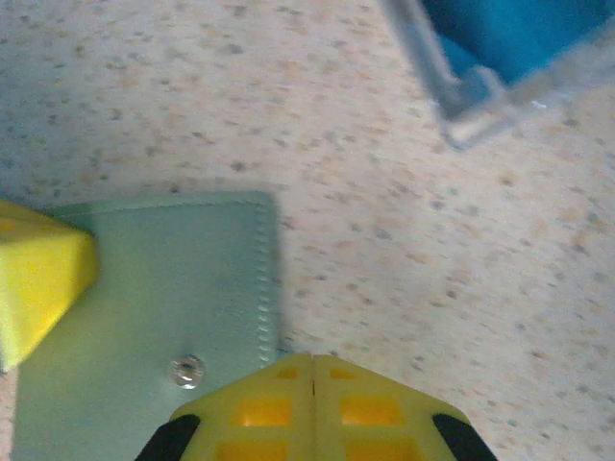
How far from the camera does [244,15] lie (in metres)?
0.117

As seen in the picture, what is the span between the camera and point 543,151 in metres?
0.107

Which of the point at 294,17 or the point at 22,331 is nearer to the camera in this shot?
the point at 22,331

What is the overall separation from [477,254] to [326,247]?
45 millimetres

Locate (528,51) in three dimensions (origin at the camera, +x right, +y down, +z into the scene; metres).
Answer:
(0.048, -0.040, 0.081)

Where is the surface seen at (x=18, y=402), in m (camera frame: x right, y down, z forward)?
(-0.098, 0.057, 0.126)

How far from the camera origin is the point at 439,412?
63mm

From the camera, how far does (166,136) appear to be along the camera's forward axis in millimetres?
123

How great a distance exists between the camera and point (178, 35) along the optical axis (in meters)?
0.121

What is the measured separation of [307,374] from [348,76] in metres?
0.086

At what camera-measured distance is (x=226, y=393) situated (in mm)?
71

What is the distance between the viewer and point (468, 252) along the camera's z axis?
0.367ft

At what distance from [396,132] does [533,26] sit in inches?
1.65

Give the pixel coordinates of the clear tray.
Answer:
(471, 105)

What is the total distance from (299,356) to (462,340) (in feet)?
0.183

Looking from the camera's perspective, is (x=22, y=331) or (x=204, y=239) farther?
(x=204, y=239)

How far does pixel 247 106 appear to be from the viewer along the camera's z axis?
0.119 metres

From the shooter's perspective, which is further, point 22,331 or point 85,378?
point 85,378
